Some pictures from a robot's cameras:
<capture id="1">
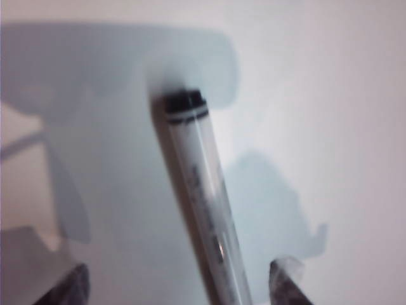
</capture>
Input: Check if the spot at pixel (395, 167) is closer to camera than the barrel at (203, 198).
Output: No
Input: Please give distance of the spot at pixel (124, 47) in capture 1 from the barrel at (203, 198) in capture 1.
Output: 6.2 centimetres
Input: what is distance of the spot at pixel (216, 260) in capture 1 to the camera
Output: 12.8 centimetres
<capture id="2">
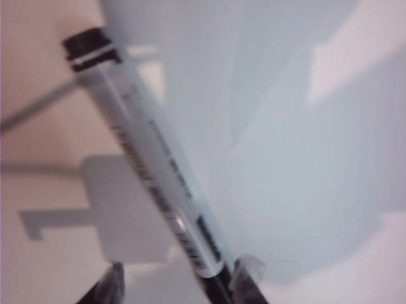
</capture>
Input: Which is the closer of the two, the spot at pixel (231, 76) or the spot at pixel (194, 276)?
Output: The spot at pixel (231, 76)
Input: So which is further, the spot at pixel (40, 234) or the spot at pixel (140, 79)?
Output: The spot at pixel (40, 234)
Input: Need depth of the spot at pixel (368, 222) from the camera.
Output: 14.8 centimetres
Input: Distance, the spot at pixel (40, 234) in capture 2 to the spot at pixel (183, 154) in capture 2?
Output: 8.1 centimetres
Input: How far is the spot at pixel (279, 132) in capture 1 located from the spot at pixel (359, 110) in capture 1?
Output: 4.5 centimetres
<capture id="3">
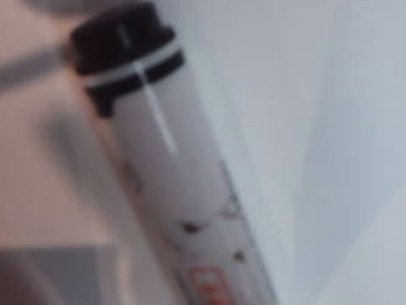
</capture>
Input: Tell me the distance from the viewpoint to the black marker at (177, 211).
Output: 9.3 centimetres
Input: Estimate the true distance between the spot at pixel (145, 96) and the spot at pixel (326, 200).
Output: 4.0 centimetres
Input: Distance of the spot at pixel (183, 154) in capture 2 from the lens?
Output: 12.3 centimetres
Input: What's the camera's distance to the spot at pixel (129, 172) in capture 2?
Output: 12.6 centimetres
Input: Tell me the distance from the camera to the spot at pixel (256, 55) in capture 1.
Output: 11.4 centimetres
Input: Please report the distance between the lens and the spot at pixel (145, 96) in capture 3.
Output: 8.6 centimetres
